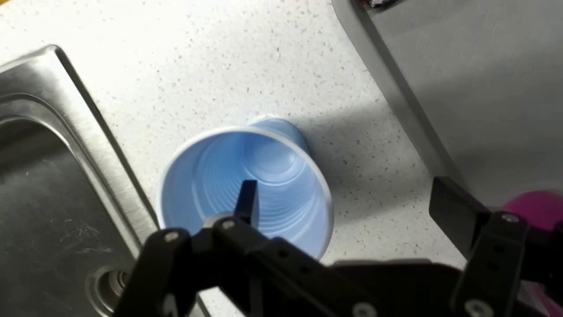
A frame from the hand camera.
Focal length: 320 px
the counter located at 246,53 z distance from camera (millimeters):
245
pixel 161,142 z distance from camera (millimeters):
274
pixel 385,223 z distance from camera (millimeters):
275
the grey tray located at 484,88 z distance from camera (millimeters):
235
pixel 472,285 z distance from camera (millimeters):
77
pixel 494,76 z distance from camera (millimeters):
232
